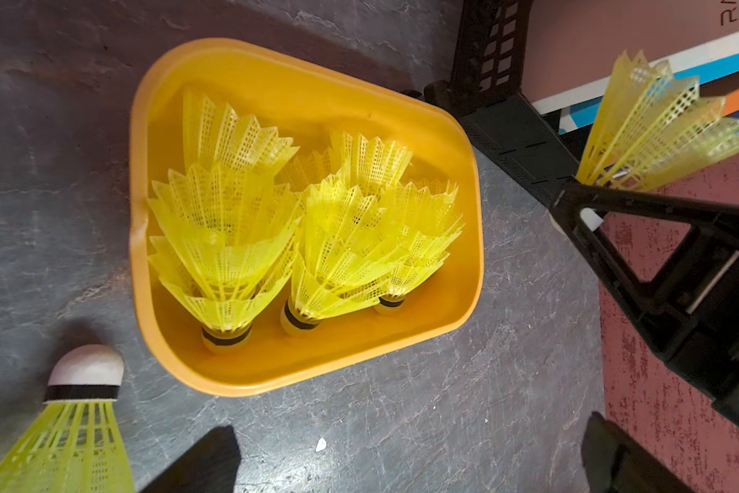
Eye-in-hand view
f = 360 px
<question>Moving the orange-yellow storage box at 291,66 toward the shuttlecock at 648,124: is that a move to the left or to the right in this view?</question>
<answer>right</answer>
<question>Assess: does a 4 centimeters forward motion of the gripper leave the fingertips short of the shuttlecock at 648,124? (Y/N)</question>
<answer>Y</answer>
